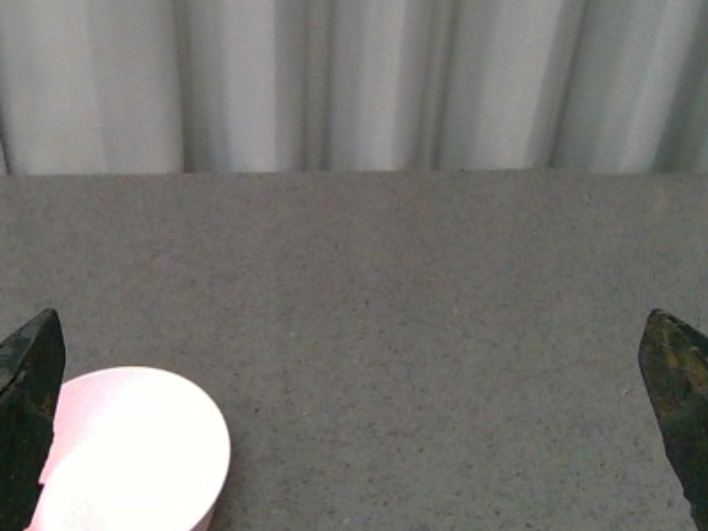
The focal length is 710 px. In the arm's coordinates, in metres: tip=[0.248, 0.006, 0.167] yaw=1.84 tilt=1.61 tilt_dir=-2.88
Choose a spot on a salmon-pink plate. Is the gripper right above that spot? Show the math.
Salmon-pink plate: at (135, 469)
Spot straight below the gripper: below the image
Gap right in the image ≈ -0.097 m
Gap up in the image ≈ 0.203 m
Image right, in the arm's axes = (cos(yaw), sin(yaw)) = (cos(1.84), sin(1.84)) = (-0.266, 0.964)
Image up, in the arm's axes = (-sin(yaw), cos(yaw)) = (-0.964, -0.266)
Move = gap right * image right + gap up * image up = -0.097 * (-0.266, 0.964) + 0.203 * (-0.964, -0.266) = (-0.170, -0.148) m
New position = tip + move = (0.248, 0.006) + (-0.170, -0.148) = (0.078, -0.142) m
Distance to move = sqrt((-0.170)^2 + (-0.148)^2) = 0.225 m
Lined up (within 0.02 m)? 0.225 >= 0.02, so no
